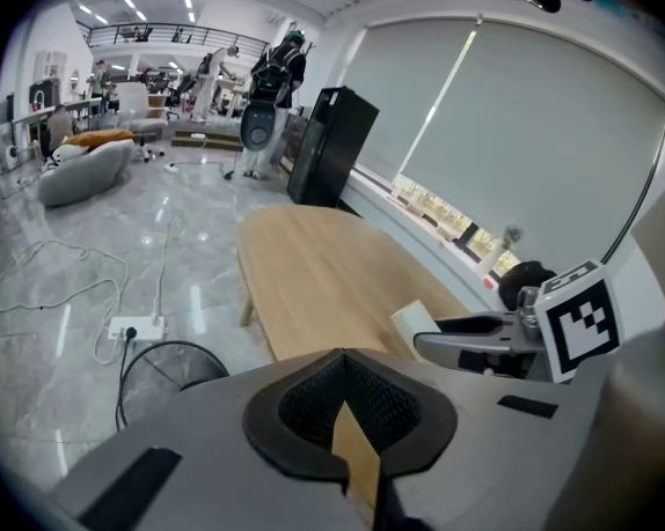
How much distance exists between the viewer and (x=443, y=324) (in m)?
0.197

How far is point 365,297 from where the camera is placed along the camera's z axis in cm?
31.0

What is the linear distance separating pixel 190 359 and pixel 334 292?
1.839ft

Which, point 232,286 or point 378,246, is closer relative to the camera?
point 378,246

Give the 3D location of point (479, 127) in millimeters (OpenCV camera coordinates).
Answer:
(1089, -1040, 853)

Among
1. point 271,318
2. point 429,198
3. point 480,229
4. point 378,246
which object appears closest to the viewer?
point 271,318

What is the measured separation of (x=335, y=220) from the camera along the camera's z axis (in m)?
0.515

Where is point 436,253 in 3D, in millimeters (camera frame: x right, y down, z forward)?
(744, -83, 1142)

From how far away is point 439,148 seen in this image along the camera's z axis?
114.3cm

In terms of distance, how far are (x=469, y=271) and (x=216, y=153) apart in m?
3.234

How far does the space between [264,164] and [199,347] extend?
1.942 m

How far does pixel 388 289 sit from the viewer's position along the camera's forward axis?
1.154 ft

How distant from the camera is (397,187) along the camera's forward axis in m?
1.521

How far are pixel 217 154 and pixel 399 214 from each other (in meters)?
2.544

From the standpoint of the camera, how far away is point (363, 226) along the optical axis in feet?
1.848

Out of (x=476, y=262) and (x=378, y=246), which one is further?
(x=476, y=262)

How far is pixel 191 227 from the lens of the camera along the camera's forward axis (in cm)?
87.0
